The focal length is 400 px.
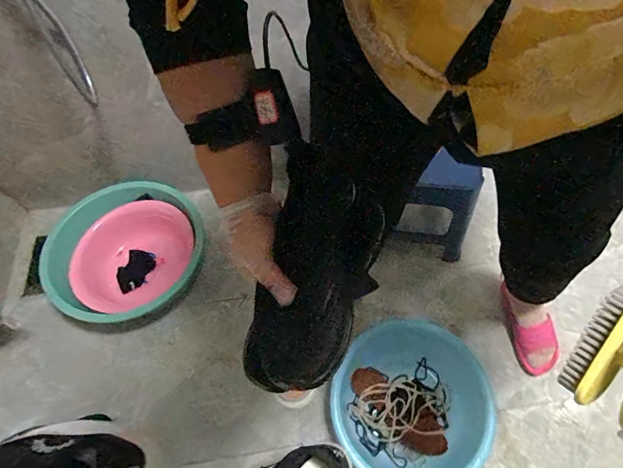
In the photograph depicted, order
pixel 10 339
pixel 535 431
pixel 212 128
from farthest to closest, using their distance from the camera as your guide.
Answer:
pixel 10 339
pixel 535 431
pixel 212 128

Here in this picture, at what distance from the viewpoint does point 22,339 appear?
107.3cm

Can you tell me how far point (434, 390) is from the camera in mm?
998

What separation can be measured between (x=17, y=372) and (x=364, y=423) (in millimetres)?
886

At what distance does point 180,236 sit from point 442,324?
2.608 feet

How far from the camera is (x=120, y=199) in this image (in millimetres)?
1157

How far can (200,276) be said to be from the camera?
44.93 inches

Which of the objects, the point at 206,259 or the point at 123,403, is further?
the point at 206,259

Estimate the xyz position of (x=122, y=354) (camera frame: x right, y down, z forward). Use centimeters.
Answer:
(-50.7, 32.5, 109.4)

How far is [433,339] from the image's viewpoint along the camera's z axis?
108.2cm

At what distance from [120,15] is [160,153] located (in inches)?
13.65

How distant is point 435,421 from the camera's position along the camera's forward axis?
95.5 centimetres

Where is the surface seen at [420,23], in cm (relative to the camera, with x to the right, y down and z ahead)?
(7.1, -13.6, 25.5)

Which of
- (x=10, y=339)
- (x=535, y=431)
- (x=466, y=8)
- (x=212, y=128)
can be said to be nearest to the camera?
(x=466, y=8)

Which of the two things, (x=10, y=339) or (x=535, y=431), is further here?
(x=10, y=339)

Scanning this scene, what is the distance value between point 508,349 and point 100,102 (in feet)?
3.895

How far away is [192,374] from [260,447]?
24.8 centimetres

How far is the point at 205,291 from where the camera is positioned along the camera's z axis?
1.134 m

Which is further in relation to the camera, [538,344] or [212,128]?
[538,344]

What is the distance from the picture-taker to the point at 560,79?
0.274m

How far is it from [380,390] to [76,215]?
3.062ft

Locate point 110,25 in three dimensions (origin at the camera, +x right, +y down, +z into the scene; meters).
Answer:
(-0.416, -0.433, 0.852)

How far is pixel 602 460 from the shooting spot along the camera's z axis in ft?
3.044
